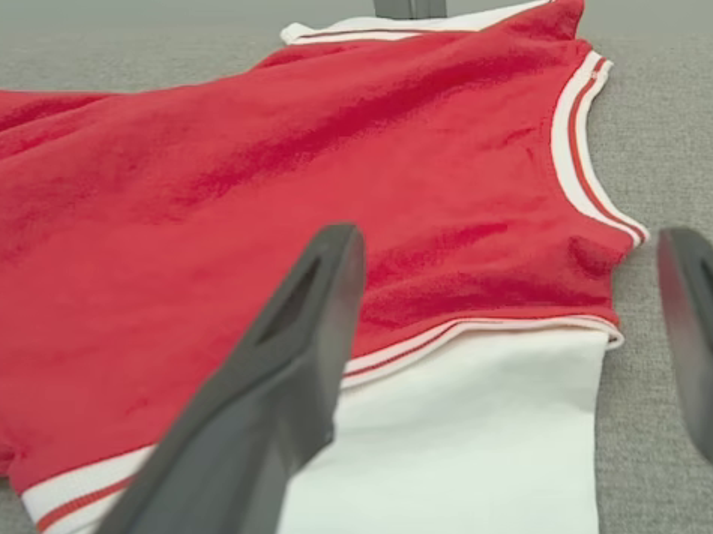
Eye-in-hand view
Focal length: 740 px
Prompt: Compared with the surface at <324, 138>, is the surface at <389, 387> farther from the camera? Reply YES or NO.
Response: NO

Prompt: Checking: how far is the surface at <449, 99> from my camera right now? A rough figure will do.
Response: 33 centimeters

Prompt: Please report the distance between the lens and the surface at <407, 192>. A rough figure will do.
Response: 28 centimeters

Prompt: Estimate how far from the lens the surface at <329, 159> is. A rough figure will do.
Response: 31 centimeters

Prompt: Give me the range from the camera to the surface at <38, 3>. A rough figure will do.
Response: 84 centimeters

Prompt: How far is the surface at <590, 314> from where the picture was taken? A rough figure will do.
Response: 22 centimeters

